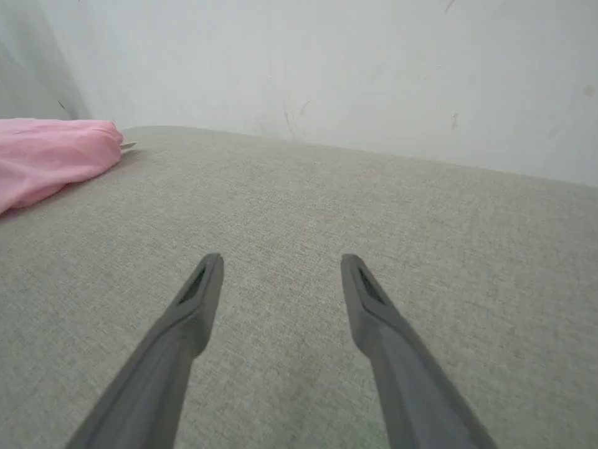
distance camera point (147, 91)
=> 68.1 centimeters
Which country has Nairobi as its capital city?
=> Nairobi is the capital city of Kenya.
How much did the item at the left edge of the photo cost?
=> The photo can't show what the pink cloth cost, so I can't tell.
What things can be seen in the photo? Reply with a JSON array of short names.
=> ["pink cloth", "grey surface", "white wall", "gripper fingers"]
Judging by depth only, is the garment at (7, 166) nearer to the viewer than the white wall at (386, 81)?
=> yes
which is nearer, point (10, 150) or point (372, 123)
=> point (10, 150)
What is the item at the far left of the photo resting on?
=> The pink cloth is resting on the grey surface.
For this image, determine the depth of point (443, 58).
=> 36.1 centimeters
